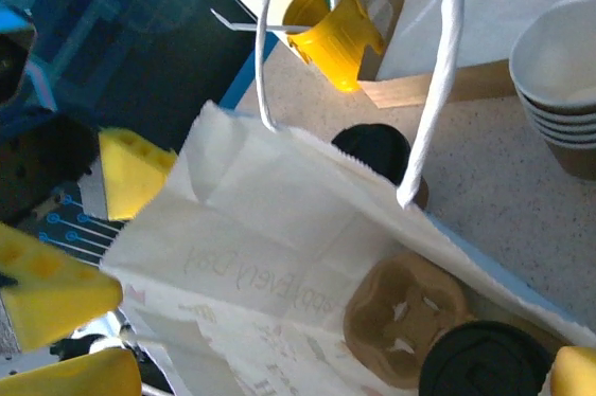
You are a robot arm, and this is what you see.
**Along the line the hand is pointing, how far ahead of the fingertips does the black lid at [479, 392] lie? Use mm.**
Approximately 105mm.

**Along the line the hand is pointing, how far ahead of the fingertips does the beige pulp carrier at [405, 319] lie? Use mm.**
Approximately 232mm.

**What's the planar correction from the current tool axis to the black lid at [479, 392]? Use mm.**
Right 82mm, down 129mm.

**In which direction and by how much should the end effector translate sideways to align with the beige pulp carrier at [405, 319]? Use mm.**
Right 60mm.

